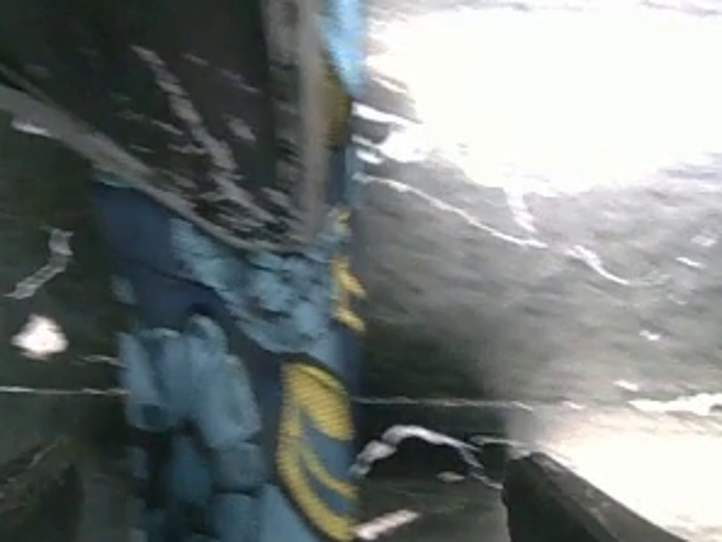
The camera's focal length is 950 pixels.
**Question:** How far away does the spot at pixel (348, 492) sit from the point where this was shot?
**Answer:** 0.130 meters

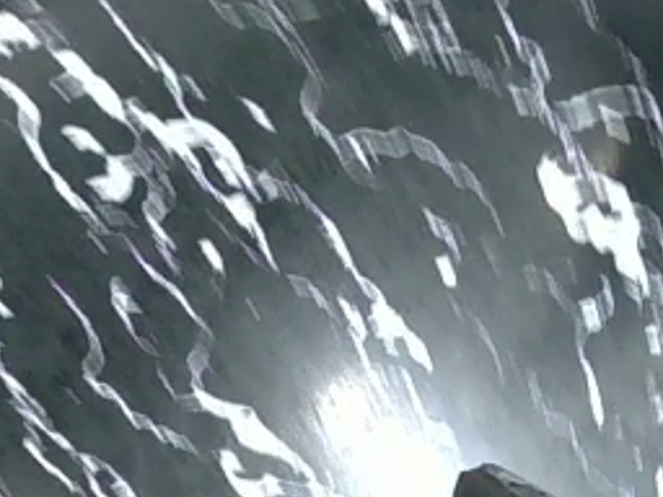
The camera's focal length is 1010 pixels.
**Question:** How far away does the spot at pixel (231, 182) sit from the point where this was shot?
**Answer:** 0.398 meters

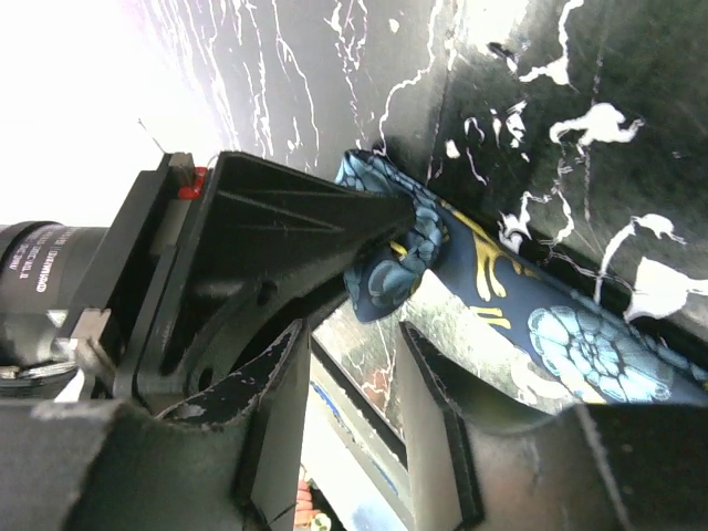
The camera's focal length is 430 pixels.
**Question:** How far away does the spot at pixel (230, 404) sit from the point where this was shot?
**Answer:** 0.077 meters

